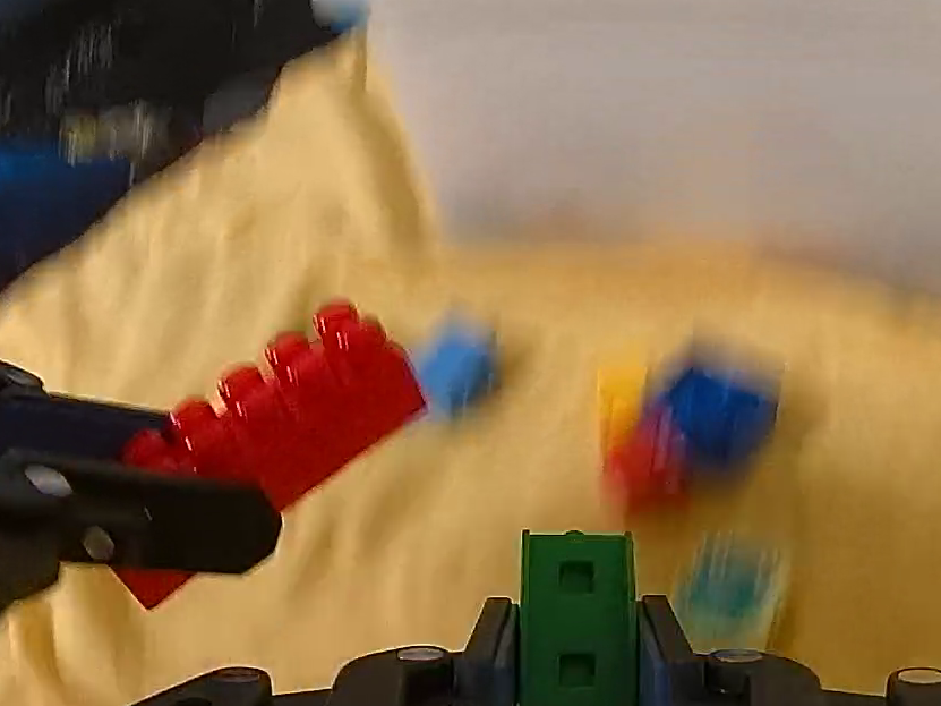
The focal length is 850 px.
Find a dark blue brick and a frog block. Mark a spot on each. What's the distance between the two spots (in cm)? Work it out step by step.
Dark blue brick: at (721, 409), depth ≈ 22.9 cm
Frog block: at (733, 585), depth ≈ 19.5 cm
Gap in the image plane ≈ 4.2 cm
Depth gap = 22.9 − 19.5 = 3.4 cm
Straight-line distance = √(gap in the image plane² + depth gap²) = √(4.2² + 3.4²) = 5.4 cm
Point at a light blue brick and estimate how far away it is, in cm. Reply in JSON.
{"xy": [458, 369], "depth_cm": 25.9}
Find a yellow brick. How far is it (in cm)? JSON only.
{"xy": [625, 386], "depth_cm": 24.5}
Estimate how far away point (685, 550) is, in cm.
21.9
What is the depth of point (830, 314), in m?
0.267
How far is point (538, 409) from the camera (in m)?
0.261
